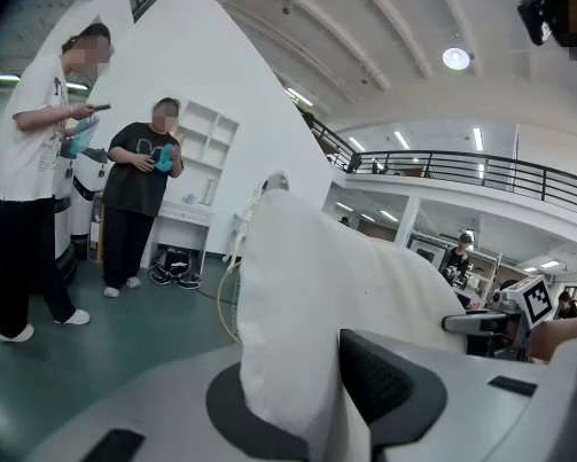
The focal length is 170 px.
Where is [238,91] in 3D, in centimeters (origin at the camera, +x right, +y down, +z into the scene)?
(-75.8, -191.4, 207.0)

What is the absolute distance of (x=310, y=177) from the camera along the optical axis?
2.961 metres

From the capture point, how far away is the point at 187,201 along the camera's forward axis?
1947 millimetres

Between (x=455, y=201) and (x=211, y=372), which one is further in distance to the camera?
(x=455, y=201)

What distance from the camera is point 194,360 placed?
86.6 centimetres

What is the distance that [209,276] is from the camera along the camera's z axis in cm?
198.5

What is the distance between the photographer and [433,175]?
3.444 meters

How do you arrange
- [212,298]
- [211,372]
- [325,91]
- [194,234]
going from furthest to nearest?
1. [325,91]
2. [194,234]
3. [212,298]
4. [211,372]

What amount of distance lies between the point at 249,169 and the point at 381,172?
3.851 metres

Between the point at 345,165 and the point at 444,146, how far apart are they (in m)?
3.963

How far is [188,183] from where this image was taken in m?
2.135

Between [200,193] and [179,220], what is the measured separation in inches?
17.96

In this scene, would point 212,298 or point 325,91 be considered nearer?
point 212,298

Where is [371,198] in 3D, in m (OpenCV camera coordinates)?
(2.839, -1.168, 5.555)

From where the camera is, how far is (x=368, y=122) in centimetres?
494.3

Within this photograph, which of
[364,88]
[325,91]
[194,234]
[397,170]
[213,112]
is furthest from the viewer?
[325,91]

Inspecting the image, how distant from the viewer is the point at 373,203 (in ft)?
18.988

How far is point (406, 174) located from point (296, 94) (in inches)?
209.77

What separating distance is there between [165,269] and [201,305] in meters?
0.616

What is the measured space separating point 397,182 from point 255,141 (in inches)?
128.62

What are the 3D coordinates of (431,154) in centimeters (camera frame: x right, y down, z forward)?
(326.0, -191.2, 305.9)

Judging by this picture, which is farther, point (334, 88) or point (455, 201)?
point (334, 88)

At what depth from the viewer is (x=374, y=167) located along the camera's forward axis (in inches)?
183.63
